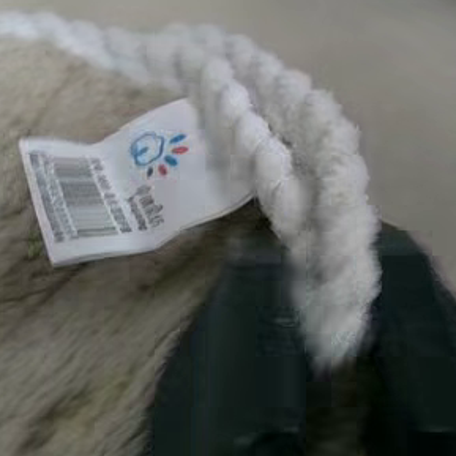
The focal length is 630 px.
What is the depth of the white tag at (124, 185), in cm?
9.7
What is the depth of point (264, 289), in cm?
6.9
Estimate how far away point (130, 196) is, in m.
0.101
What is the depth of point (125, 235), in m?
0.097
